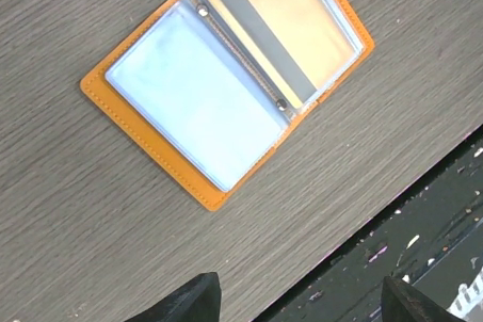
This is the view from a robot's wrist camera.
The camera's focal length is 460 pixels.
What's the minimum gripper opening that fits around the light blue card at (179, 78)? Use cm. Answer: 6.0 cm
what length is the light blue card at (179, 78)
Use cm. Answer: 9.3 cm
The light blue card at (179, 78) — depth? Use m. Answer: 0.260 m
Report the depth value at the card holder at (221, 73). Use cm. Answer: 26.8 cm
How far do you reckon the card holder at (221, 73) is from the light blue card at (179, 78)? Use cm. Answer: 2.4 cm
